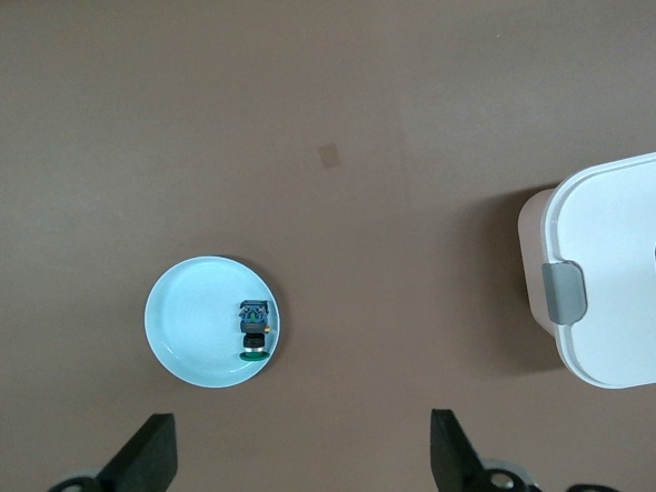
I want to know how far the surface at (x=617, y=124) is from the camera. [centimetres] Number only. 55.9
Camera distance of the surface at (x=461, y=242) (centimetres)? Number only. 58.0
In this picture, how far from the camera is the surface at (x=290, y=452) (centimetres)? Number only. 61.8
